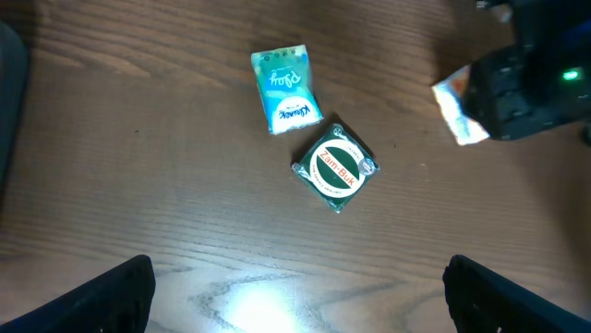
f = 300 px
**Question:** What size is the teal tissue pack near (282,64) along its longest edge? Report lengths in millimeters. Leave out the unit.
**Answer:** 74

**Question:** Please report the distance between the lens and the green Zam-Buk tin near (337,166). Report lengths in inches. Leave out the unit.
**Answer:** 11.4

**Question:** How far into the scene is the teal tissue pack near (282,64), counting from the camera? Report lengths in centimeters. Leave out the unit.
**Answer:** 27.4

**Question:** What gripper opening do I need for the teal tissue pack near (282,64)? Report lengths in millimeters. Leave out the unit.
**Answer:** 48

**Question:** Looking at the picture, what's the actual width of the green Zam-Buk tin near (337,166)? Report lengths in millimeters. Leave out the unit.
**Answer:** 62

